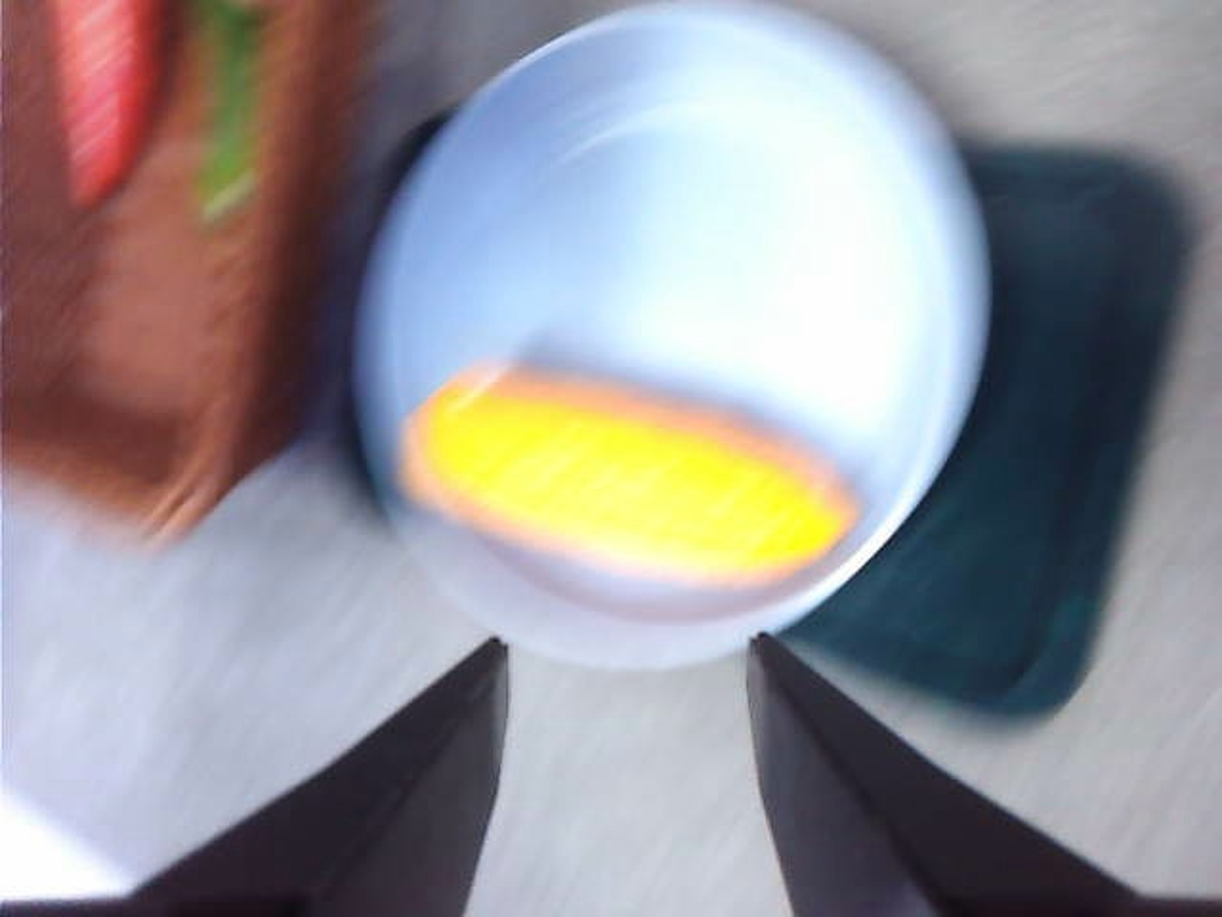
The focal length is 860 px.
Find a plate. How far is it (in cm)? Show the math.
Location: (707, 230)
Opposite edges: (450, 597), (885, 65)
Size in pixels = √((885 - 450)² + (597 - 65)²) = 687 px
Real size ≈ 23.2 cm
Distance from the camera = focal length × real size / size in pixels = 860 × 23.2 / 687 = 29.0 cm
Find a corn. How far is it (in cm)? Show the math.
Location: (631, 478)
Opposite edges: (408, 420), (837, 540)
Size in pixels = √((837 - 408)² + (540 - 420)²) = 445 px
Real size ≈ 13.7 cm
Distance from the camera = focal length × real size / size in pixels = 860 × 13.7 / 445 = 26.5 cm
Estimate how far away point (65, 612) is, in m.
0.423
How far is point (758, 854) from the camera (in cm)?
26.7
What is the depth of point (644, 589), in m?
0.273
